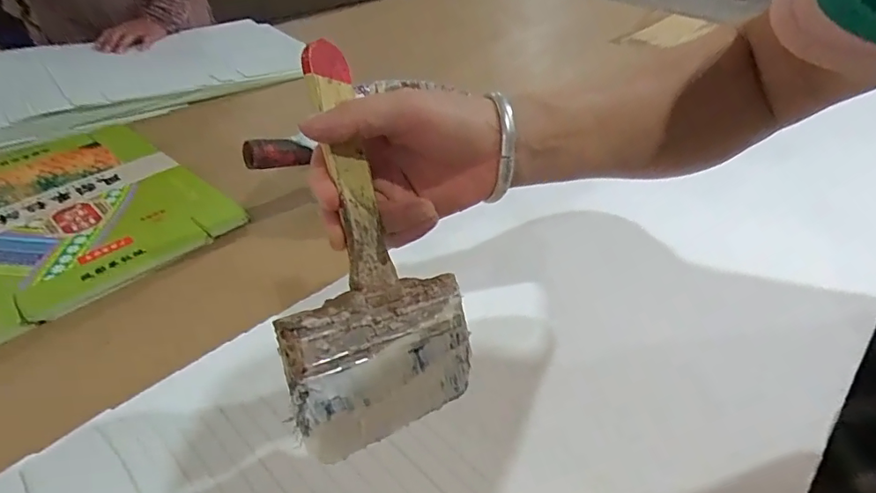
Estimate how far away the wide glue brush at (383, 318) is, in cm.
26.6
